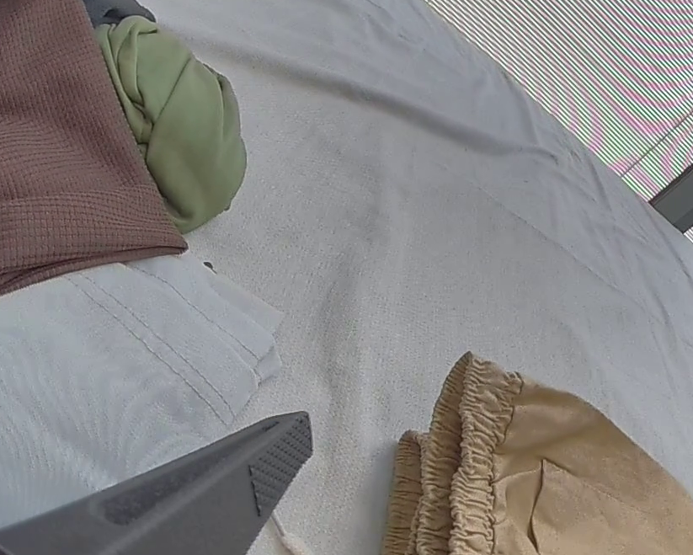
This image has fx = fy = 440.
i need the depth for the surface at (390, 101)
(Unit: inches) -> Around 17 inches.
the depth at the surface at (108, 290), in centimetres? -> Around 17 centimetres.
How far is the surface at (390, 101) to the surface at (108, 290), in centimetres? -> Around 35 centimetres.
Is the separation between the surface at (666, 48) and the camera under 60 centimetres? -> No.
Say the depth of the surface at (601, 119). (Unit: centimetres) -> Around 106 centimetres.
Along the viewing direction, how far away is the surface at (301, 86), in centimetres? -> Around 37 centimetres.
